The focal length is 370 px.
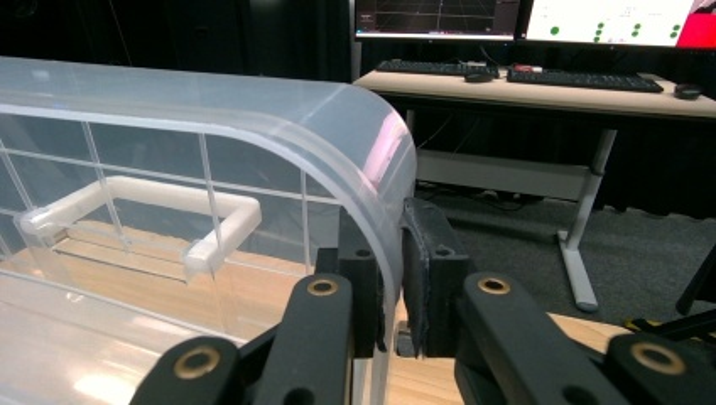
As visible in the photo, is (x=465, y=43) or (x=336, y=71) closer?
(x=465, y=43)

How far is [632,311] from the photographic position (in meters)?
1.345

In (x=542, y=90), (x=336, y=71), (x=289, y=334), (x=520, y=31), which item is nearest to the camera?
(x=289, y=334)

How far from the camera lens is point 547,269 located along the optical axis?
1533mm

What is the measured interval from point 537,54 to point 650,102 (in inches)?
21.47

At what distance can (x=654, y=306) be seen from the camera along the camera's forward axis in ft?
4.489

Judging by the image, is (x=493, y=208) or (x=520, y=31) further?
(x=493, y=208)

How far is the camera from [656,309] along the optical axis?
135.2 cm

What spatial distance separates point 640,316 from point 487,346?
1.663 meters

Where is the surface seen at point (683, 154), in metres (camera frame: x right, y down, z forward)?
(1.565, -0.232, 1.751)

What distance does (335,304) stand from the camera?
0.216 feet

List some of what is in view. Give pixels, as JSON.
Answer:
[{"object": "curved lid wall", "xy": [372, 178]}]

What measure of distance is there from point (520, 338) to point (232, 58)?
1568 millimetres

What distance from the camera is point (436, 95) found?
1.015m

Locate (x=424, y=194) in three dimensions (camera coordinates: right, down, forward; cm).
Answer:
(38.5, -4.4, 210.0)

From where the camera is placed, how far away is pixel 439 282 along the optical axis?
78 mm

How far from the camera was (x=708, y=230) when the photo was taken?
1813 millimetres

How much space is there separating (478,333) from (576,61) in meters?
1.681
